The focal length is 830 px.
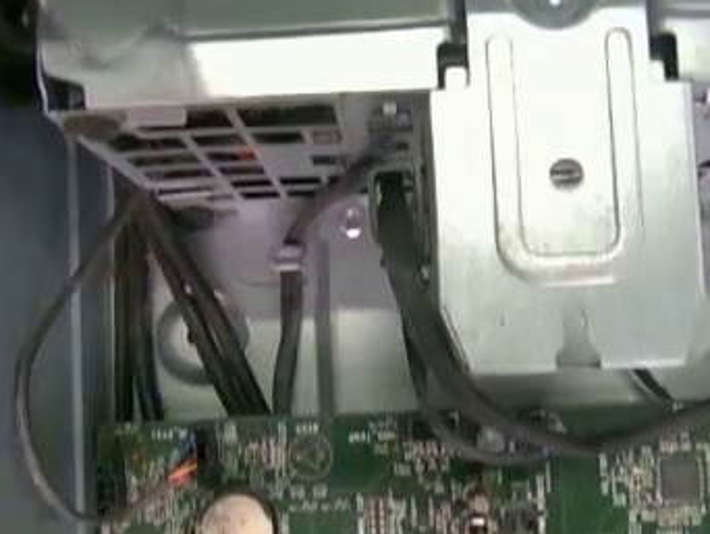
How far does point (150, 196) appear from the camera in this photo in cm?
23.6

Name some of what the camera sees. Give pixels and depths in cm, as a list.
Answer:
- metal drive cage [563,142]: 15.1 cm
- coin battery [239,528]: 22.0 cm

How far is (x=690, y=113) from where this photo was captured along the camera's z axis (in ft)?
0.495

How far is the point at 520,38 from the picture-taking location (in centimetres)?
15.5

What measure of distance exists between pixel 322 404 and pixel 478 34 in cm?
12.4

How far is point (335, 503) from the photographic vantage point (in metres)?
0.225

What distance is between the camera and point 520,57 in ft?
0.506

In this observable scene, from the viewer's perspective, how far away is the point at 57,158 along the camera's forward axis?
0.223 metres

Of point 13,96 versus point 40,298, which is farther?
point 40,298

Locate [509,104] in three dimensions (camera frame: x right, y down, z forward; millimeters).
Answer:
(29, -30, 153)

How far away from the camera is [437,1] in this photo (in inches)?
6.22

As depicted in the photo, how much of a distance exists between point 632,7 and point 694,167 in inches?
1.26

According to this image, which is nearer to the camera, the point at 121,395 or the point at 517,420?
the point at 517,420

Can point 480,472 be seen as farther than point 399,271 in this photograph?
Yes

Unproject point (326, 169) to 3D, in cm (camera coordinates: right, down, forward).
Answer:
(-0.7, -2.4, 21.2)

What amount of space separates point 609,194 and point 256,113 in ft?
0.232

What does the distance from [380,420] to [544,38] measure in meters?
0.115

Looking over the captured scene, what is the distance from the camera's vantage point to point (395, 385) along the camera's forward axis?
0.241 m
